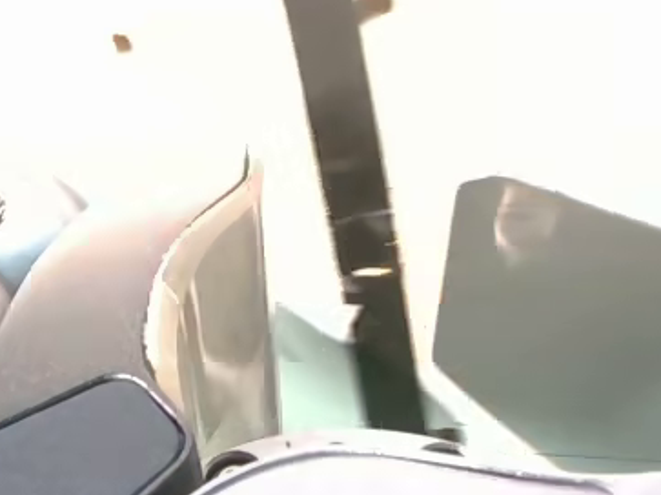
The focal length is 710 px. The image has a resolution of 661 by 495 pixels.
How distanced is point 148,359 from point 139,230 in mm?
23

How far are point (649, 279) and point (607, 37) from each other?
0.204ft

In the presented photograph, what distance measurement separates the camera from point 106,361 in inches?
2.92

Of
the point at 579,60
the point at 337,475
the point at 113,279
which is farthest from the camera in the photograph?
the point at 579,60

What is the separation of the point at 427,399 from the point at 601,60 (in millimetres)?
112

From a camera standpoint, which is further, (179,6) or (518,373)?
(518,373)

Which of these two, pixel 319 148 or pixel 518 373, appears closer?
pixel 319 148

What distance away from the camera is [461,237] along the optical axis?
18.7 cm

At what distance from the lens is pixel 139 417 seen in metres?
0.068

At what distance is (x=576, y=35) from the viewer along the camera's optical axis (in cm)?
15.4

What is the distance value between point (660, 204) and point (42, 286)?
143 mm

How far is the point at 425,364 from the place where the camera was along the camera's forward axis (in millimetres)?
214

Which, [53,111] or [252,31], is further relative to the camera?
[53,111]

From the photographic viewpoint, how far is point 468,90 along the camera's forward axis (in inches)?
6.46

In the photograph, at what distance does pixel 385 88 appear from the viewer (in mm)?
167

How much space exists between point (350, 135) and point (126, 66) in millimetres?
59

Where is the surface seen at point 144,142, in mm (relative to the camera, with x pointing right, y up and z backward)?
(-50, 28, -187)

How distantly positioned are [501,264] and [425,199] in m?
0.027

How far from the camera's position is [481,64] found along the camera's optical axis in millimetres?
160

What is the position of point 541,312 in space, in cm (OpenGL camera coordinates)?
(5.5, -1.7, -19.5)

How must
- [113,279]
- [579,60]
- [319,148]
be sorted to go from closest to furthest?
[113,279] < [579,60] < [319,148]

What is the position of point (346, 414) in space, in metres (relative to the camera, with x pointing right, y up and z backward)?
(0.005, -0.053, -0.232)

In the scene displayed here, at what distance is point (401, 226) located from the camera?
18.8 cm
